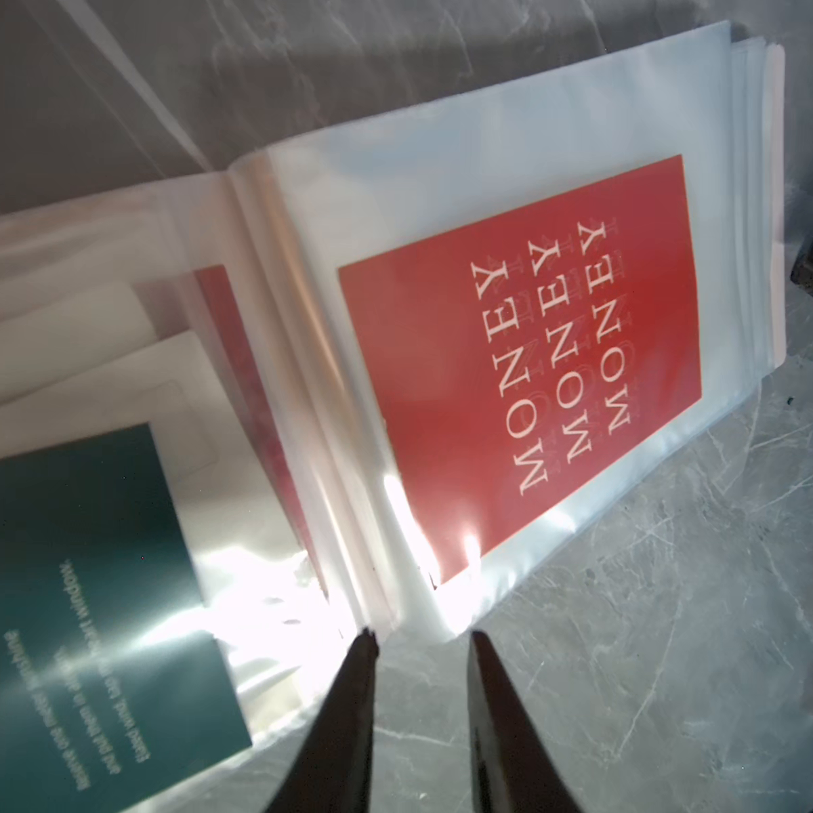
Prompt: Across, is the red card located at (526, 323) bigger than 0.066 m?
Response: yes

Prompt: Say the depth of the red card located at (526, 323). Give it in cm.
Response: about 14.2 cm

